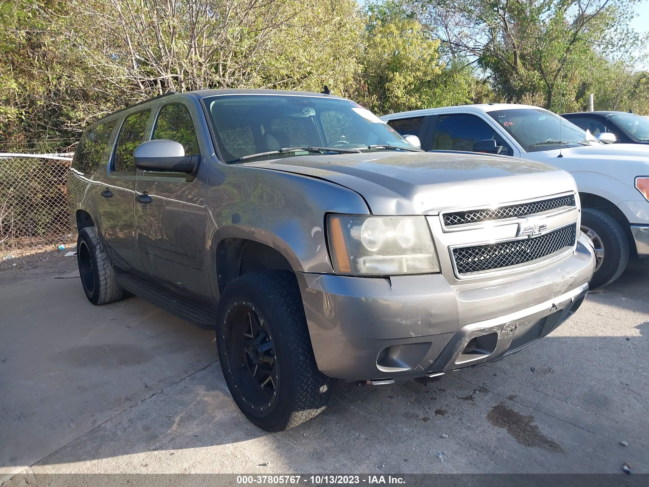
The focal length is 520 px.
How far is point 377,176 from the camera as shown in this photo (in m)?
2.48

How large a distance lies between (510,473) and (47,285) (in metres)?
5.43

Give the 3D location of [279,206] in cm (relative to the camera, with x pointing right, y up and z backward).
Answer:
(-22, 18, -253)

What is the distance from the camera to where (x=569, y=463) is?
2.40m

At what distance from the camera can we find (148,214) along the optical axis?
3668mm

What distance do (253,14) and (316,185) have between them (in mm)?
7350

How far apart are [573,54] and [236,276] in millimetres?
19950

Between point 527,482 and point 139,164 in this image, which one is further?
point 139,164

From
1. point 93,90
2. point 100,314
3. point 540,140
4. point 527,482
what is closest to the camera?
point 527,482

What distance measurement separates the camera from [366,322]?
2.18m

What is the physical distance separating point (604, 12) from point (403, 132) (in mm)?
17343

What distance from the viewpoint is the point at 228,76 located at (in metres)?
9.15

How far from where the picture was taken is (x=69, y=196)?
551 centimetres

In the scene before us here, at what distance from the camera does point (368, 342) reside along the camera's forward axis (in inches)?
87.1

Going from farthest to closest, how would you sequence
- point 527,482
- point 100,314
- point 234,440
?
point 100,314, point 234,440, point 527,482

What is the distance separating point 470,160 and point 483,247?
2.61 ft

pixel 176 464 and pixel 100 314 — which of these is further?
pixel 100 314

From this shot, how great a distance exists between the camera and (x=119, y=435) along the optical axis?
9.18 feet

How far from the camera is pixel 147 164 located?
3141mm

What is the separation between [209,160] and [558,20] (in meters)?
19.6

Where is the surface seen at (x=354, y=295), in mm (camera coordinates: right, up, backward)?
(126, -220, -2182)

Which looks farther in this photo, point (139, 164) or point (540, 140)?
point (540, 140)

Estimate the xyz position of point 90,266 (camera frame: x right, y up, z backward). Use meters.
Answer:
(-2.35, -0.23, -5.19)
